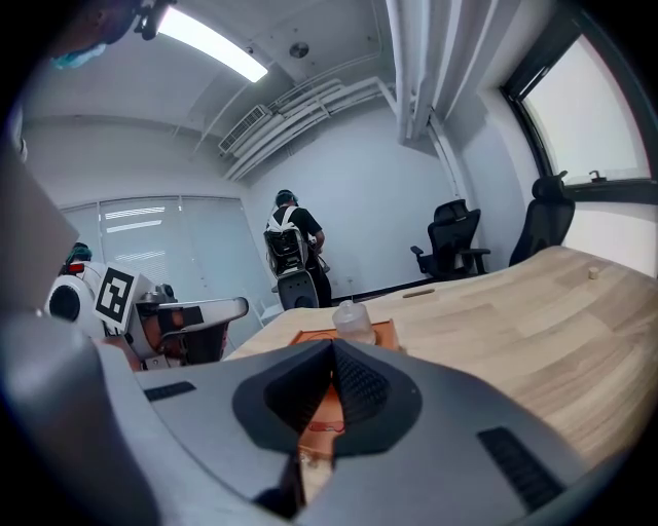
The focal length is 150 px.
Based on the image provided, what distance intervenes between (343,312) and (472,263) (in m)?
1.61

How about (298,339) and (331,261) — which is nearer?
(298,339)

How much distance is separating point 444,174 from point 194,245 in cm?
343.0

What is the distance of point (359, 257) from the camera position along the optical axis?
7.396 feet

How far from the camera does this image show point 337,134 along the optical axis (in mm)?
1932

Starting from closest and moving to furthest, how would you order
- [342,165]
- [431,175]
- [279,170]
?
[431,175]
[342,165]
[279,170]

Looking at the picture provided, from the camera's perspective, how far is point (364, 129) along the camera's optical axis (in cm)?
178.9

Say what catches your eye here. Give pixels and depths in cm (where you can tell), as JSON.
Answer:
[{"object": "small clear bottle", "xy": [353, 322]}, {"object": "person", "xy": [305, 223], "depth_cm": 130.2}]

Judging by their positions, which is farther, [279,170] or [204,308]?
[279,170]

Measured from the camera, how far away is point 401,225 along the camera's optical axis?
193.7 cm

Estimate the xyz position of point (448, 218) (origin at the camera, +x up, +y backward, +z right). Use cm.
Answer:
(35.0, -104.0, 93.6)

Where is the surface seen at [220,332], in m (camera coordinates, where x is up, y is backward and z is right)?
(-0.085, -0.154, -0.133)

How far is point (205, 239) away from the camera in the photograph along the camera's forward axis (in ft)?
6.03

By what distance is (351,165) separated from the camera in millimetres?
1985

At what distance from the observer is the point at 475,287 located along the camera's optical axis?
395mm

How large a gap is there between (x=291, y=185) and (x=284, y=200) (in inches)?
46.77

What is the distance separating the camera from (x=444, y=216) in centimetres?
106.5

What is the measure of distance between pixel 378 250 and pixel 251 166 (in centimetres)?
247.9
